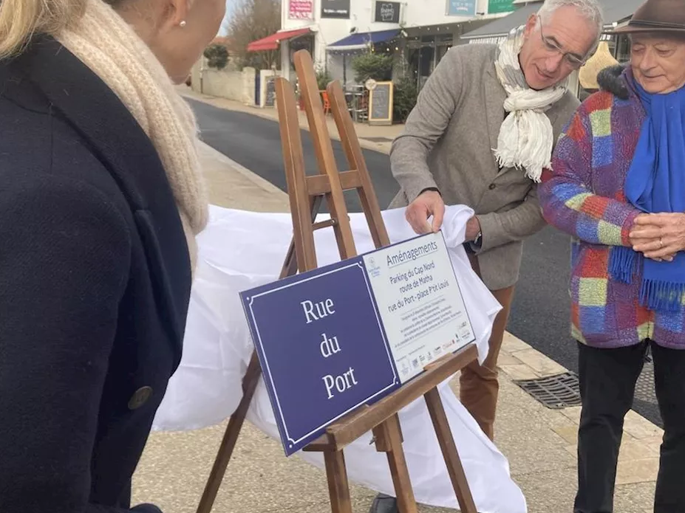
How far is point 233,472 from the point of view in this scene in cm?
319

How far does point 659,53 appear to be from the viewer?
2.40m

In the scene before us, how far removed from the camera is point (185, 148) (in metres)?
1.11

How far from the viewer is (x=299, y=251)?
73.9 inches

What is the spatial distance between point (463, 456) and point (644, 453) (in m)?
1.61

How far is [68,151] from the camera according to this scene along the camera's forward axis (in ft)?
2.99

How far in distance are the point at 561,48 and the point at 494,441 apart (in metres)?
1.88

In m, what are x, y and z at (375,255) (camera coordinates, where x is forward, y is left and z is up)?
(1.80, -0.08, 0.00)

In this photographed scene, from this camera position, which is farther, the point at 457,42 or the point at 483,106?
the point at 457,42

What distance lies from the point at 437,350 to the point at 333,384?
1.35ft

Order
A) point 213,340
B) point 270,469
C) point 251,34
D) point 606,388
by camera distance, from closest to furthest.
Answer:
point 213,340, point 606,388, point 270,469, point 251,34

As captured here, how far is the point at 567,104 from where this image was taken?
2841mm

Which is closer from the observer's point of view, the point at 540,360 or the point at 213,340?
the point at 213,340

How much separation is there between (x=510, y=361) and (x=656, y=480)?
5.41 feet

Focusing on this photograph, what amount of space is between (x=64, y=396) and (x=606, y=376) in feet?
7.24

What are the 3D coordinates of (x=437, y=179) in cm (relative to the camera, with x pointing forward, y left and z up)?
(293, -39, 31)

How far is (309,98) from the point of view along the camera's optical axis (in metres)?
1.89

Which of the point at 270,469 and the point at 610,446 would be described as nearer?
the point at 610,446

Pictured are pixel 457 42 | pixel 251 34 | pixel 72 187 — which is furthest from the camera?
pixel 251 34

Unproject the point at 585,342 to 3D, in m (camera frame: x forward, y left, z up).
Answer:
(2.62, -0.88, -0.31)

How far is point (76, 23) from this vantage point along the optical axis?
1.00 meters

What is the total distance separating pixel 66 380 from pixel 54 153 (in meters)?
0.28

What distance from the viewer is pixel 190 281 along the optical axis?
1.18 meters
